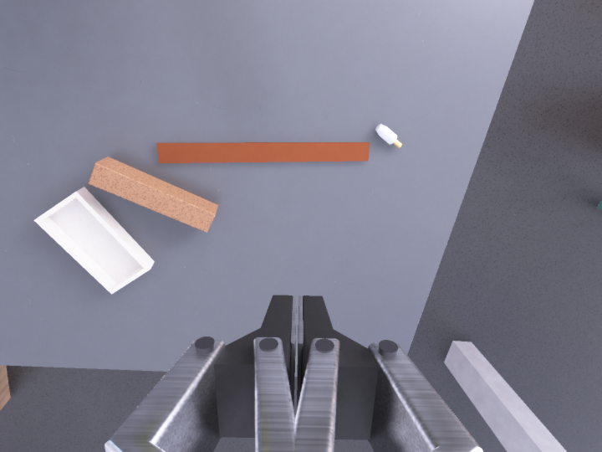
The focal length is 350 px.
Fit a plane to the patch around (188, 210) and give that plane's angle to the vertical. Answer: 90°.
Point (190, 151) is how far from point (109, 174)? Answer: 0.076 metres.
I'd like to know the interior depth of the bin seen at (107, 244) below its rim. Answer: 0.013 metres.
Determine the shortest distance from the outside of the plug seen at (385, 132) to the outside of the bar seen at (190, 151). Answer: 0.012 metres.
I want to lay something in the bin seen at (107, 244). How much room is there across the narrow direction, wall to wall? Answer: 0.043 metres.
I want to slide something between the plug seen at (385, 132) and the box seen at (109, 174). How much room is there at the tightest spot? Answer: 0.184 metres.
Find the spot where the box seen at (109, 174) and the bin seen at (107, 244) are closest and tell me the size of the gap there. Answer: 0.021 metres.
